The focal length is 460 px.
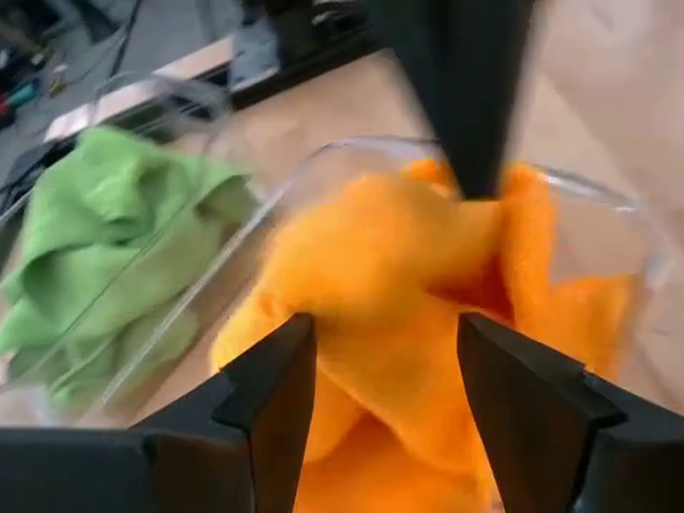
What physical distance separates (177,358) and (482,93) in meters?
0.290

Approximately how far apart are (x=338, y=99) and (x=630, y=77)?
0.232 m

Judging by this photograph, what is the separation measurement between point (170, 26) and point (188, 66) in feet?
10.113

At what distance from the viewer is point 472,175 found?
107 millimetres

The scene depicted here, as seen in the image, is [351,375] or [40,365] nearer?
[351,375]

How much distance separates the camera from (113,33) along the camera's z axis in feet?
11.522

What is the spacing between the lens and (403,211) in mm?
131

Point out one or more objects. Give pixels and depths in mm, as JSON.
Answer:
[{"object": "orange towel", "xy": [493, 221], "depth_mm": 133}]

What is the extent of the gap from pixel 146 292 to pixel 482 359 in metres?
0.255

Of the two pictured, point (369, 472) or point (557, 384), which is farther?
point (369, 472)

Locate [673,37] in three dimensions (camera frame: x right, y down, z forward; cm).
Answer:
(23.4, -15.4, 32.1)

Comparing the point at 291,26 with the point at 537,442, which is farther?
the point at 291,26

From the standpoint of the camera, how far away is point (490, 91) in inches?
3.86

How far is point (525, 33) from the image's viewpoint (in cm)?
9.7

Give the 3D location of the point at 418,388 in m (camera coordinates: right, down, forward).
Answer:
(0.022, 0.038, 0.132)

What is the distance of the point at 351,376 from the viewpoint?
12.7 cm

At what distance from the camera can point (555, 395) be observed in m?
0.066

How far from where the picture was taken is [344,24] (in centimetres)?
43.8
